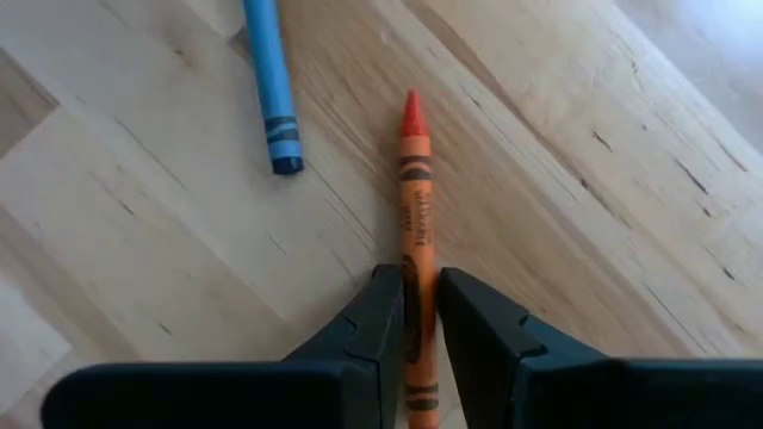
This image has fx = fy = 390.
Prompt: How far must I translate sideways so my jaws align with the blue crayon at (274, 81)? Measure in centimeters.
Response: 4.1 cm left

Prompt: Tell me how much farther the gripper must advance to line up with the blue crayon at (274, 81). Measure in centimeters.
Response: approximately 1.2 cm

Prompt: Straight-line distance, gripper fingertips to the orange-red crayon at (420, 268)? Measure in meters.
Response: approximately 0.006 m

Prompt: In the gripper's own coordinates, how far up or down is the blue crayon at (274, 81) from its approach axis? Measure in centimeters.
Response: 5.3 cm up

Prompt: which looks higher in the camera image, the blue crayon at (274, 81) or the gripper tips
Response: the blue crayon at (274, 81)

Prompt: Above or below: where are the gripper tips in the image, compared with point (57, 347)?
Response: above

